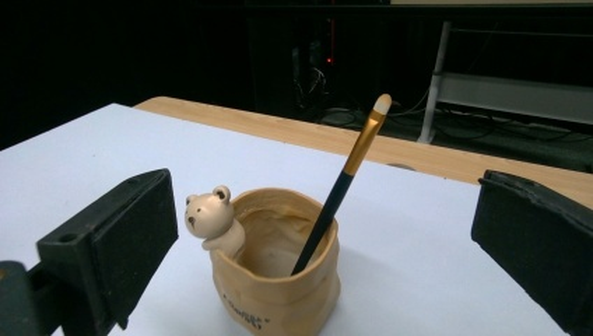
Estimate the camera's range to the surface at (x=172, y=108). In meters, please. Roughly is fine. 0.60
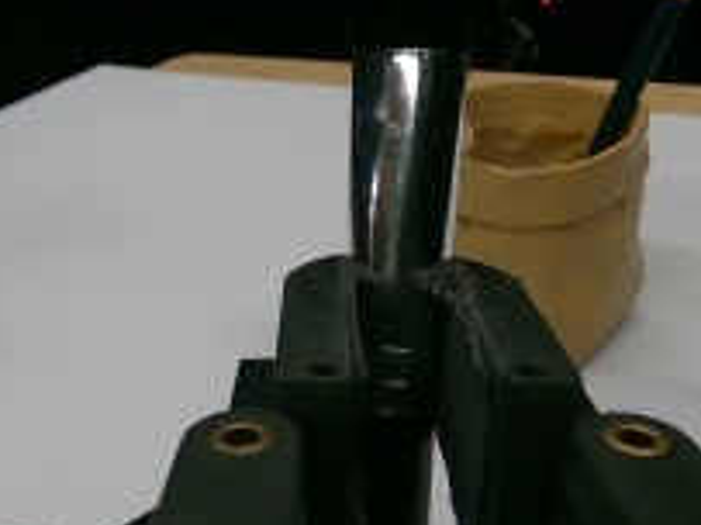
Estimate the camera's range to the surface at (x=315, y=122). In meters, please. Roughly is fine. 0.49
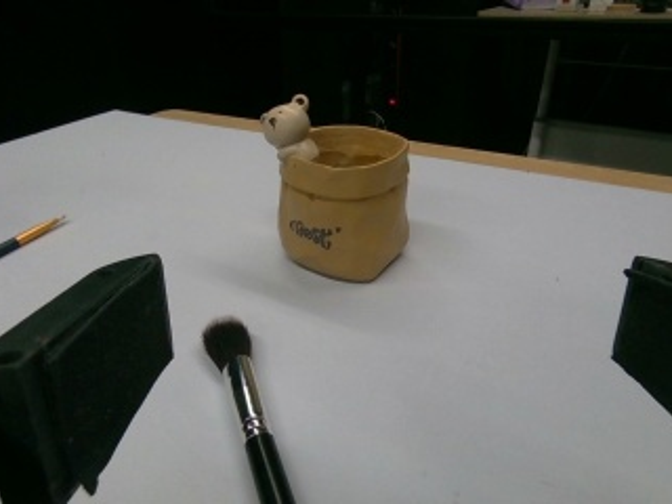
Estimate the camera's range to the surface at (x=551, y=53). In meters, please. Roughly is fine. 1.42
